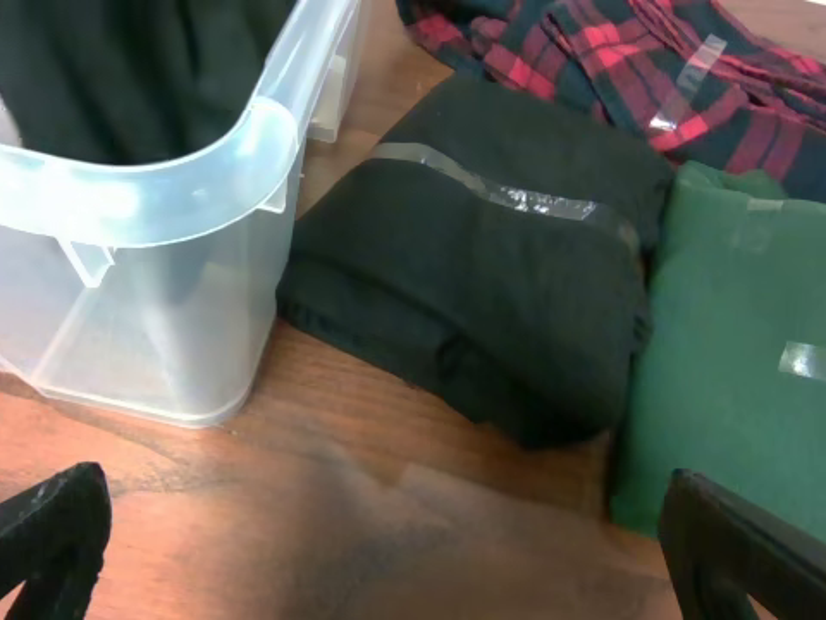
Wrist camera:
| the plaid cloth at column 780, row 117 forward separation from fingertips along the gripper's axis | 23.4 centimeters |
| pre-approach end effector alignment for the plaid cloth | right: 20.6 centimeters, then up: 4.1 centimeters |
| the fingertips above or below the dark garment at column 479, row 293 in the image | below |
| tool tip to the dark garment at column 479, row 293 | 11.7 centimeters |
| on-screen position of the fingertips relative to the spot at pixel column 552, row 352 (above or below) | below |
